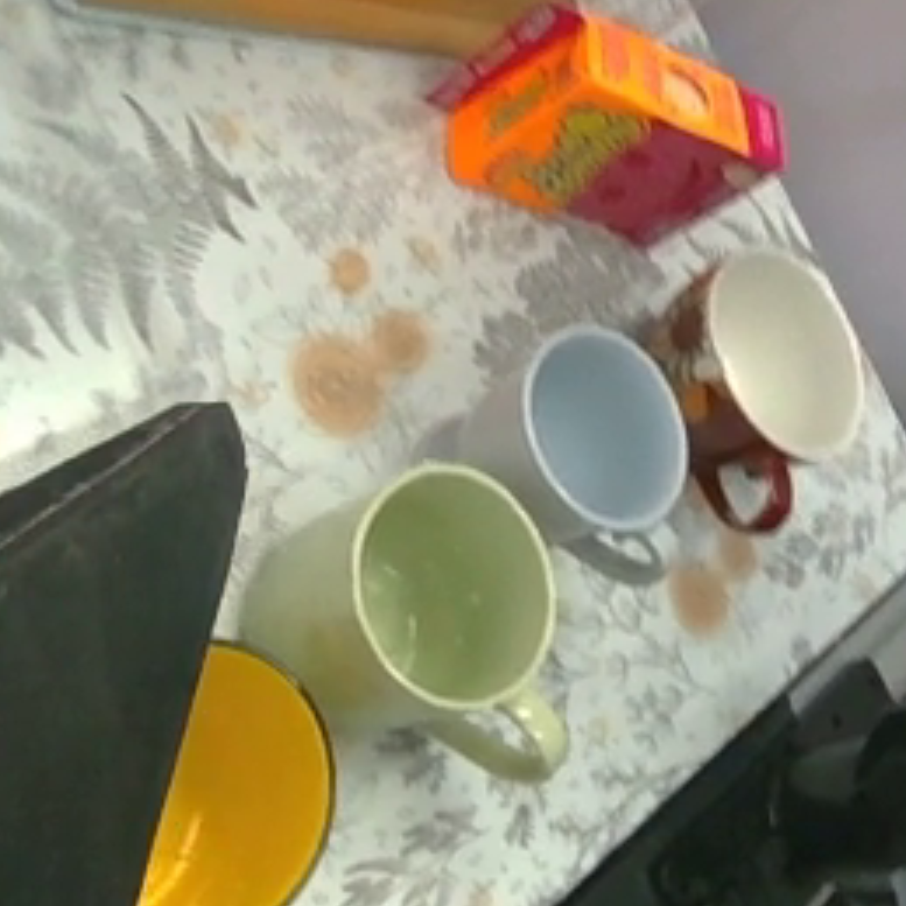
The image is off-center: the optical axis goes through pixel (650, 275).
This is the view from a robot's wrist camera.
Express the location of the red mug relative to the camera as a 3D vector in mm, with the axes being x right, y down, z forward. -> (58, 40, 725)
